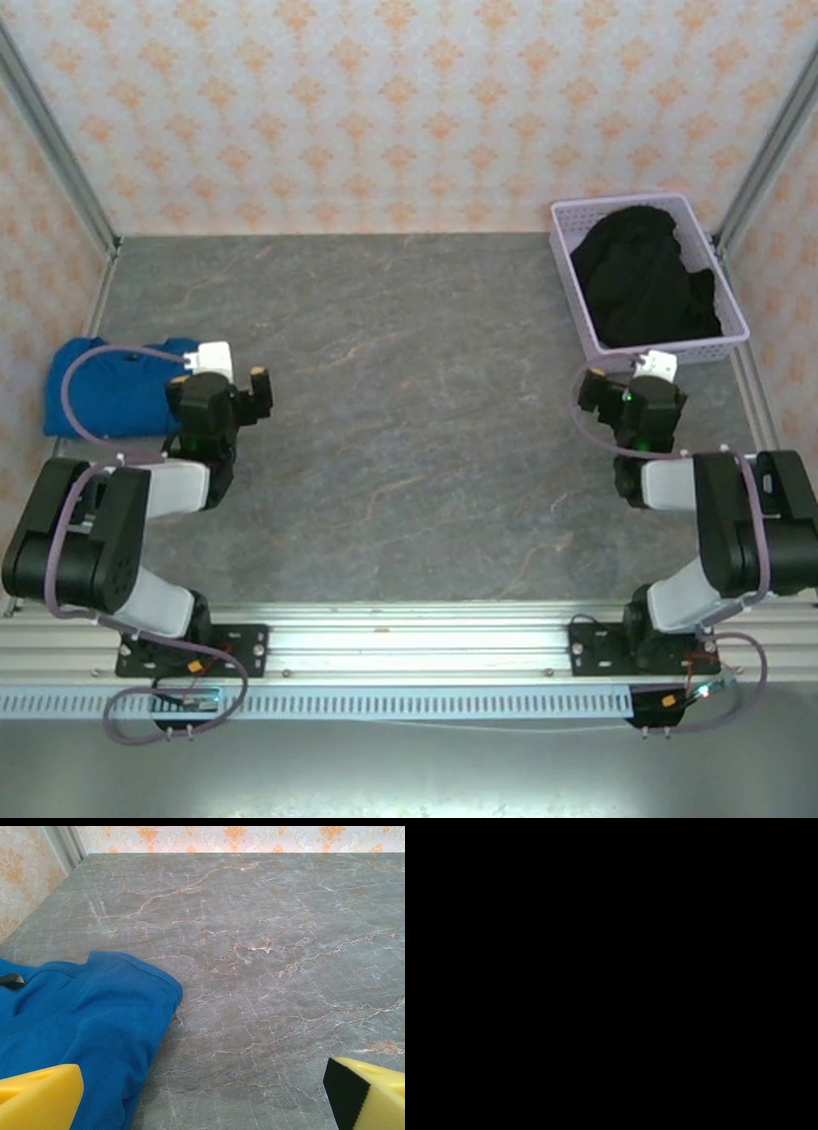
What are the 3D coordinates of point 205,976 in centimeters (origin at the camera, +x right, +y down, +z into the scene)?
(0.5, -0.1, 22.8)

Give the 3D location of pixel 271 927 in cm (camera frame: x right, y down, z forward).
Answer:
(7.7, -5.4, 26.5)

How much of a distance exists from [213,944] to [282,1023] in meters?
0.107

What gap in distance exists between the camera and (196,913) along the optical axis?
292 millimetres

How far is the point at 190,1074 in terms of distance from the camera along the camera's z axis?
172 mm

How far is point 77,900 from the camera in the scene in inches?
13.02

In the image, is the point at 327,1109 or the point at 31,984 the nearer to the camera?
the point at 327,1109

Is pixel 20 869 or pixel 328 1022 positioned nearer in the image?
pixel 328 1022

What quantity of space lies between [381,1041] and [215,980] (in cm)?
13.3

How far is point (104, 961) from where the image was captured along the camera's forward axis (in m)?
0.201

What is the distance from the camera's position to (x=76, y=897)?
13.23 inches

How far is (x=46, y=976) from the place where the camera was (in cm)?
20.3

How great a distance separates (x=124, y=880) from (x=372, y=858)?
1.158 ft

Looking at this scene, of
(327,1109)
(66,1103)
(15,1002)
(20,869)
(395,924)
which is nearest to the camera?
(66,1103)

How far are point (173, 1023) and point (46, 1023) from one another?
0.294ft

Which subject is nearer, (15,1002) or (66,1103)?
(66,1103)

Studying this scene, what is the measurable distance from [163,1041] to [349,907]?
9.89 inches

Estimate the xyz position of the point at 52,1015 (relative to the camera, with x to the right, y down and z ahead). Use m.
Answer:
(-0.104, 0.026, 0.175)

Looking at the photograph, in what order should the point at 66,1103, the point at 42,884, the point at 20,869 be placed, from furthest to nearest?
the point at 42,884 → the point at 20,869 → the point at 66,1103

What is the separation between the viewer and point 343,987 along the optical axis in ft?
0.687

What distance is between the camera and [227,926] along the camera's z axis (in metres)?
0.271

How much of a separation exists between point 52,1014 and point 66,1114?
0.109 m

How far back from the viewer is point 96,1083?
143 millimetres
